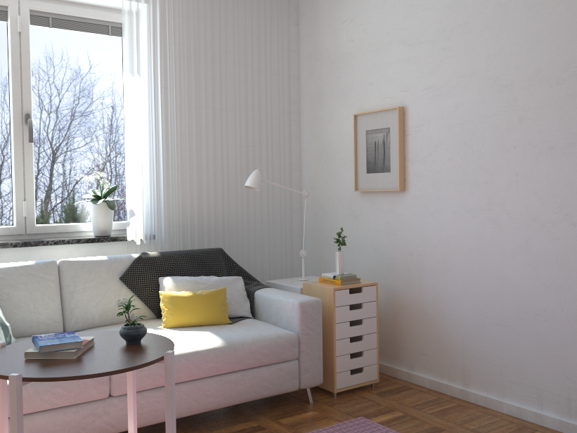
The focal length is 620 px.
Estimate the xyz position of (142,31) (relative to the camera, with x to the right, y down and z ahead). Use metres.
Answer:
(-0.93, -1.17, 3.97)

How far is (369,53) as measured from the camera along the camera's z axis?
4119 mm

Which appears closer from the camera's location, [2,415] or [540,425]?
[2,415]

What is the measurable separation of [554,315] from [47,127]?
318 cm

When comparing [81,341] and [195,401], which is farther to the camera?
[195,401]

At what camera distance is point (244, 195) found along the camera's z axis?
4.44 metres

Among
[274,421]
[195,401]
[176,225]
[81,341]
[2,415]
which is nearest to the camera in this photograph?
[81,341]

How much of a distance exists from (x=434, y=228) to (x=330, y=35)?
166cm

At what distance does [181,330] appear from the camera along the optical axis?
11.0 ft

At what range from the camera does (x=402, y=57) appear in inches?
153

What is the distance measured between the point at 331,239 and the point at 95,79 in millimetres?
1960

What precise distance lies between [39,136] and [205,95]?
3.60 ft

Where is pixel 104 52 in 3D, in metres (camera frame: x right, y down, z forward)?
(-1.23, -1.10, 4.18)

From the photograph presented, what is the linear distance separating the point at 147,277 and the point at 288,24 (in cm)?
216

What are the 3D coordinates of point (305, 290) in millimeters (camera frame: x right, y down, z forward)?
(104, 454, 3820)

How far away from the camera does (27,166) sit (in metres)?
3.89

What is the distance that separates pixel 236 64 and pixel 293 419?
2.43m

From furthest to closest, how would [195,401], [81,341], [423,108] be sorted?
[423,108] → [195,401] → [81,341]

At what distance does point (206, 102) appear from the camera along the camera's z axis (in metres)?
4.24

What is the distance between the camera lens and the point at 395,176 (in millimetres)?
3900

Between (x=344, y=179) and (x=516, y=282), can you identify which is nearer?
(x=516, y=282)

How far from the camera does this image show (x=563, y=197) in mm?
3013

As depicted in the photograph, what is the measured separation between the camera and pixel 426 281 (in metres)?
3.77
